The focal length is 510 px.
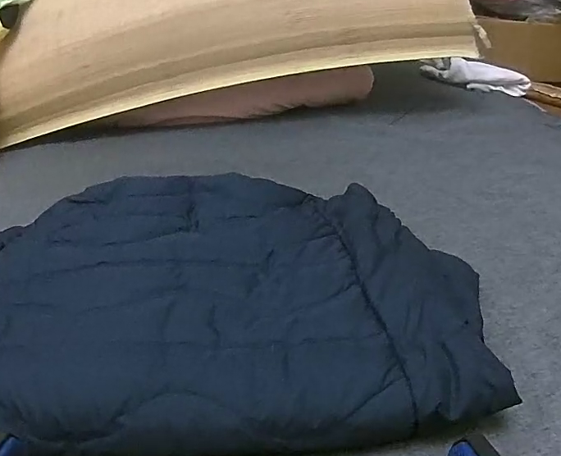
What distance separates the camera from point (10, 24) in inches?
32.67

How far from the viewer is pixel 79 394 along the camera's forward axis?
0.28 meters

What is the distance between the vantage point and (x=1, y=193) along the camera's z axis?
680 millimetres

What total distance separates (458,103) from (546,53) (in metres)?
0.67

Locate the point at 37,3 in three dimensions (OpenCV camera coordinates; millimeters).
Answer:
(-476, -473, 883)

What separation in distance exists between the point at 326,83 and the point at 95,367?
30.45 inches

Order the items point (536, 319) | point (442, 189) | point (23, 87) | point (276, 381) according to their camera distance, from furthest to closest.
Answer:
point (23, 87) → point (442, 189) → point (536, 319) → point (276, 381)

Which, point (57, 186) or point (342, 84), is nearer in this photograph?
point (57, 186)

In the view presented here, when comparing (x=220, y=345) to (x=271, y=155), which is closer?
(x=220, y=345)

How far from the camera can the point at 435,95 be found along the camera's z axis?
110.4 cm

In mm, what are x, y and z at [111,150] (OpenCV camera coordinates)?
(-278, -134, 814)

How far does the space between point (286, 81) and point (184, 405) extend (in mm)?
751

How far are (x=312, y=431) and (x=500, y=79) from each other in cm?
116.2

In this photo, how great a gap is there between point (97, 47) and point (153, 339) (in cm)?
70.3

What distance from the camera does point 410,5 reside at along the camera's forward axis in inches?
32.35

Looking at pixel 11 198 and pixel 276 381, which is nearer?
pixel 276 381

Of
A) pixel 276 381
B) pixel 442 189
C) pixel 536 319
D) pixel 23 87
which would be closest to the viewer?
pixel 276 381

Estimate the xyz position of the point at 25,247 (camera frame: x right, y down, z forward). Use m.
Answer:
(-0.230, 0.013, 0.423)

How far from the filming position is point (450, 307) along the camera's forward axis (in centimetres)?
35.4

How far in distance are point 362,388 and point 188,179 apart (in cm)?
31.9

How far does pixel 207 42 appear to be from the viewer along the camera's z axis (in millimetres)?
842

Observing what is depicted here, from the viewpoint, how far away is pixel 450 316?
0.34m

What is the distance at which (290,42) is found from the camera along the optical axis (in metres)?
0.84
